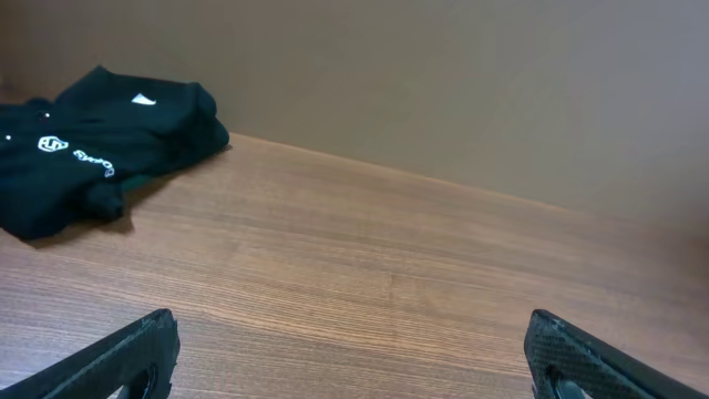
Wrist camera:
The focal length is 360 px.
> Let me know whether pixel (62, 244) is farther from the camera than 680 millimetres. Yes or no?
no
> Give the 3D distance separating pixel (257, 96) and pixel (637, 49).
574 millimetres
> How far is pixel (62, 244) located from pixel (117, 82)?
273 millimetres
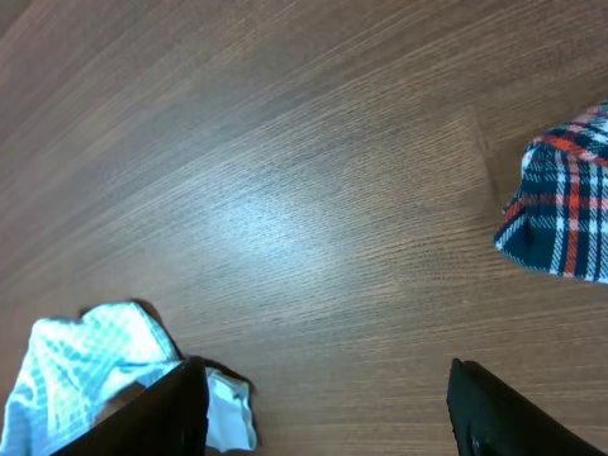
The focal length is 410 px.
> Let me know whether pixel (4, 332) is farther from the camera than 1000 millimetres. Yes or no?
no
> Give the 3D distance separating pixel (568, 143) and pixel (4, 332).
663 millimetres
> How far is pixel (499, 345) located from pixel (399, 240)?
89 millimetres
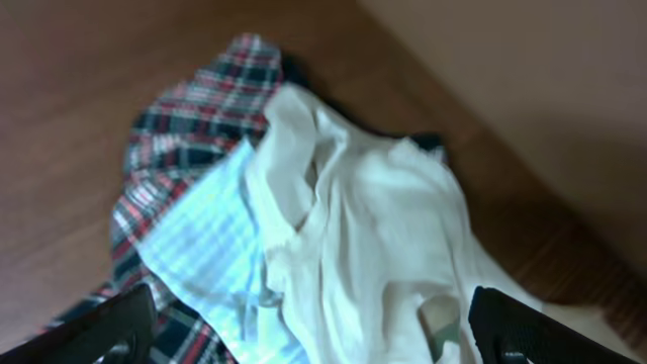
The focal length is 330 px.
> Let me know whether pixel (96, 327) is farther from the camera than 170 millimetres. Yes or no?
no
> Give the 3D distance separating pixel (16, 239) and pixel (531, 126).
462 millimetres
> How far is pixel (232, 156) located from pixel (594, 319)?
326 millimetres
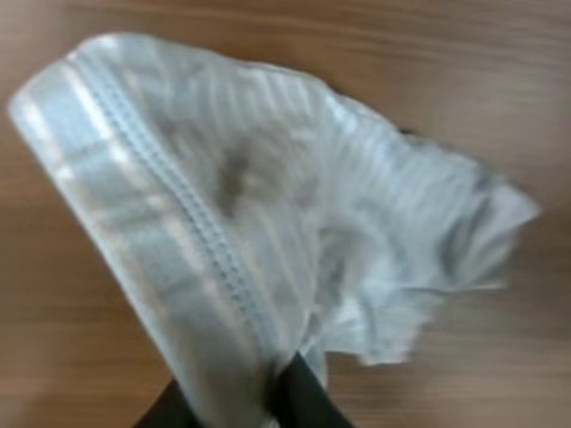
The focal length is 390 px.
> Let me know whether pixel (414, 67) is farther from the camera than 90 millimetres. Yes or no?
yes
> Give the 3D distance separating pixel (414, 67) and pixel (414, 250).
111 millimetres
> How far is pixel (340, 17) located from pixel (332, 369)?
240 millimetres
